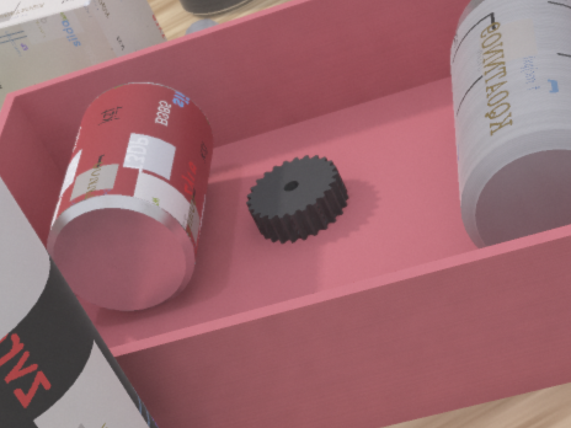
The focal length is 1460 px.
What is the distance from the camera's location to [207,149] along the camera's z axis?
783mm

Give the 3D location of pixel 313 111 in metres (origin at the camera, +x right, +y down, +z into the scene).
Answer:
(0.016, -0.059, 0.832)

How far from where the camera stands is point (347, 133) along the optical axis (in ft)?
2.652

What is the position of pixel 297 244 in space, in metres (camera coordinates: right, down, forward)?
(0.006, 0.015, 0.746)

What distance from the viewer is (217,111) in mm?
835

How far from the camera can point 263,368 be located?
0.607 metres

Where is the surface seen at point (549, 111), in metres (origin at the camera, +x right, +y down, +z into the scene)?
(0.111, -0.043, 0.615)

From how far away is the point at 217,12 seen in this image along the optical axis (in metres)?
0.985

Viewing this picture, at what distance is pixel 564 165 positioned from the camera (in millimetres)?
608

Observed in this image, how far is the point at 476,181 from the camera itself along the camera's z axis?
619mm

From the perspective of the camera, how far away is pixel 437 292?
0.577 m

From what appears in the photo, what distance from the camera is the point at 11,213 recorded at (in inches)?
20.39
